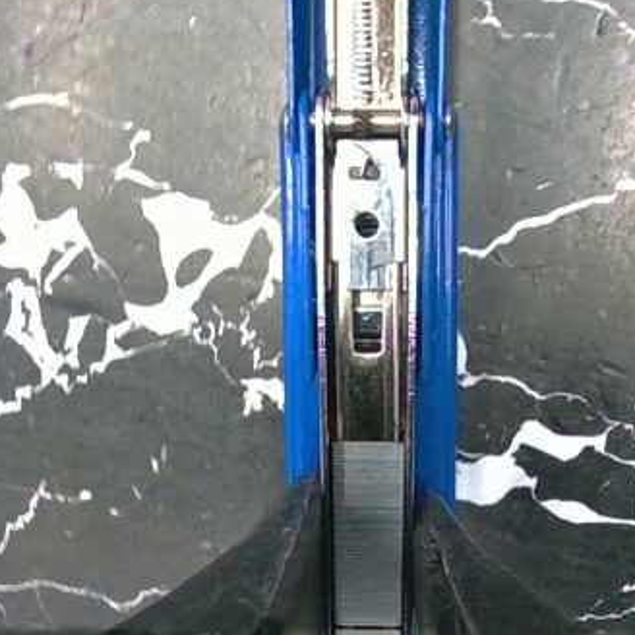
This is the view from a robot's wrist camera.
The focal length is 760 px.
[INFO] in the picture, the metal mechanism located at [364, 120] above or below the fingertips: above
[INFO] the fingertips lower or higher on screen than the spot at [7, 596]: higher
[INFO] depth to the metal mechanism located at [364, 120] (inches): 5
